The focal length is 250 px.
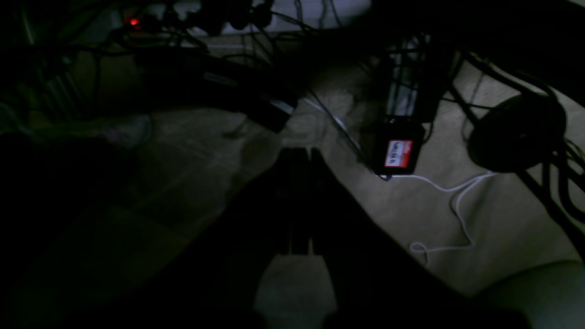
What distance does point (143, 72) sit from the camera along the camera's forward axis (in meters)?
0.55

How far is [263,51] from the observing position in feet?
1.77

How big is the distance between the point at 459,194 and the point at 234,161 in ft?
2.21

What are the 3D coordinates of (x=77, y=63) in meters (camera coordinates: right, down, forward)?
(-0.501, -0.236, 0.557)

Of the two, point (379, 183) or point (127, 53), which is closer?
point (127, 53)

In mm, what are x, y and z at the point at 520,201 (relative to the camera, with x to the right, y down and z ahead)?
(677, 105, 745)

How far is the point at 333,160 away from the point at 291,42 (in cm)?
31.8

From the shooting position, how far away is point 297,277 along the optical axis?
2.993 ft

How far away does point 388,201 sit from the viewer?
778mm

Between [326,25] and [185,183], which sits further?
[185,183]

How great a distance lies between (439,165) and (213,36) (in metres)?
0.66

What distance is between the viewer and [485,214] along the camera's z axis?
0.78 m

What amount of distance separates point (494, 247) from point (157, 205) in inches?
45.65

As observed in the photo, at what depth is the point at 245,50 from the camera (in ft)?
1.74

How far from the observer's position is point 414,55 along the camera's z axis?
48.8cm

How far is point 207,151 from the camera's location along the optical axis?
0.68 meters

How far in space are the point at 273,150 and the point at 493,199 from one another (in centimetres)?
67.8

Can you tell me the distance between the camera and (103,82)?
58.0cm

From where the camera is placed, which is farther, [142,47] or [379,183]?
[379,183]

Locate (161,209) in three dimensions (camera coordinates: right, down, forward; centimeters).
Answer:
(-44.8, 13.8, 81.6)

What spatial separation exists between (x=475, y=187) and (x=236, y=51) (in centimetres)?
74.8
